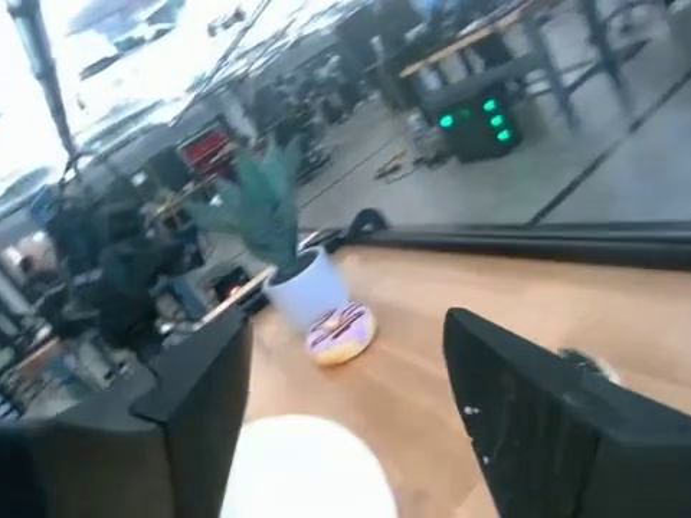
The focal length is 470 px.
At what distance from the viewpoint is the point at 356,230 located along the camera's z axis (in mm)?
797

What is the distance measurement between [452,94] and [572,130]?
90.8 centimetres

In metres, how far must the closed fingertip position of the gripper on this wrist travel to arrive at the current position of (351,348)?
0.384

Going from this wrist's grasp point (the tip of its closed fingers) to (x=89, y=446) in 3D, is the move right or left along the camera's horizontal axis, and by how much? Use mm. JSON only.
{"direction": "left", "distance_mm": 26}

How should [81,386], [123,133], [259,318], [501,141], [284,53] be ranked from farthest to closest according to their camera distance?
[284,53] → [123,133] → [501,141] → [81,386] → [259,318]

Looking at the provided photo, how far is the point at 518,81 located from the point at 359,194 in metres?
1.633

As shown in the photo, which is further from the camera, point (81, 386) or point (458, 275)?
point (81, 386)

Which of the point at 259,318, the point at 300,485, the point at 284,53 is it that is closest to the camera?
the point at 300,485

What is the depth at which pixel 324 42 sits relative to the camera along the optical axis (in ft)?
14.618

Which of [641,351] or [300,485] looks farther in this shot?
[300,485]

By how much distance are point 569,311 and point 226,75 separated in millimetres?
4453

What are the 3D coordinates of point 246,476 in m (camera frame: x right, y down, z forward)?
(-0.089, 0.195, 0.412)

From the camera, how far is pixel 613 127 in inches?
121.02

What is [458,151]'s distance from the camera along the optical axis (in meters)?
3.895

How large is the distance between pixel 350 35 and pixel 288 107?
879 mm

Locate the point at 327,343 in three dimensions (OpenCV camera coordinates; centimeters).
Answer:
(-2.0, 8.9, 49.4)

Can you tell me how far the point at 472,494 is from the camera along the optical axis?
0.289 meters

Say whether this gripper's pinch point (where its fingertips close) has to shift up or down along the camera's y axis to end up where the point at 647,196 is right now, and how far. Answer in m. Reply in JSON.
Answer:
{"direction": "up", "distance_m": 0.305}

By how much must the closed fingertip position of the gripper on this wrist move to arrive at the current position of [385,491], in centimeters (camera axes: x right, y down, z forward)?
(2.5, 14.1, 21.3)

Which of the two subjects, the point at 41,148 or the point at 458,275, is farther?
the point at 41,148

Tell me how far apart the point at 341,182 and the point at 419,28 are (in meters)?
1.507

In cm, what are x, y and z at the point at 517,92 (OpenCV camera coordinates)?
(129.6, -126.1, 363.4)

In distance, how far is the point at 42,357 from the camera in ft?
5.863

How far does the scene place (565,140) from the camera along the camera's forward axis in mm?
3315

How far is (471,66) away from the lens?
381.6cm

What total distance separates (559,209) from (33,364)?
2.592m

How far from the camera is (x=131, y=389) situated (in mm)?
66
